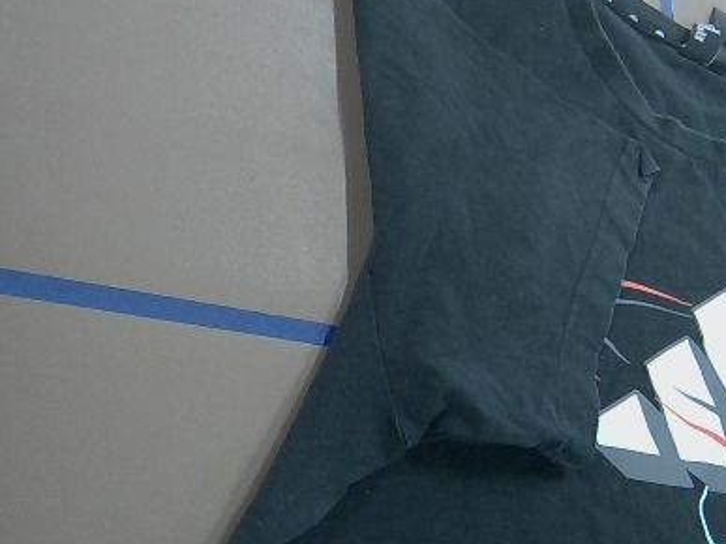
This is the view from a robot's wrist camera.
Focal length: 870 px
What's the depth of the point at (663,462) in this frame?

around 0.436m

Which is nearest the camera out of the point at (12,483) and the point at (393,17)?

the point at (12,483)

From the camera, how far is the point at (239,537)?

around 0.323m

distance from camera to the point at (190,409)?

around 0.336m

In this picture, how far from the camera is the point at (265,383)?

around 0.355m

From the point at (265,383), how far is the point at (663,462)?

around 0.210m

